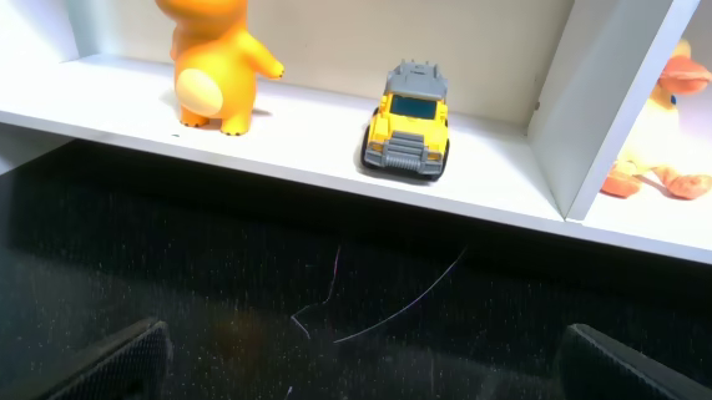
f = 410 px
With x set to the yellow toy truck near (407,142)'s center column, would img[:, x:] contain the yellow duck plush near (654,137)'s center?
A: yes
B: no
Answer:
A
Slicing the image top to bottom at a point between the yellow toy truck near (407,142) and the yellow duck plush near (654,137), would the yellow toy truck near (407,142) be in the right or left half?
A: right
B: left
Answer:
B
